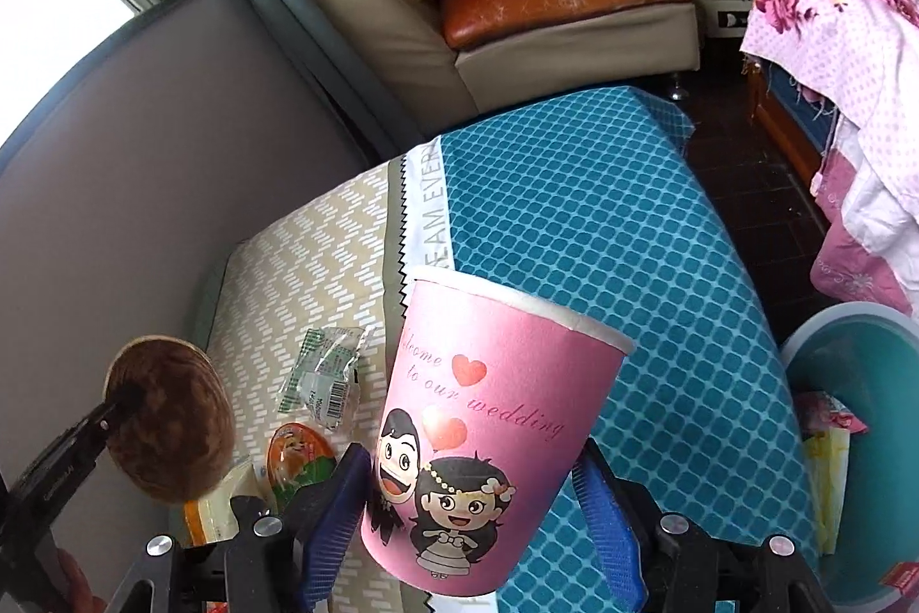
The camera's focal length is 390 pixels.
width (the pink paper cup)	0.051 m
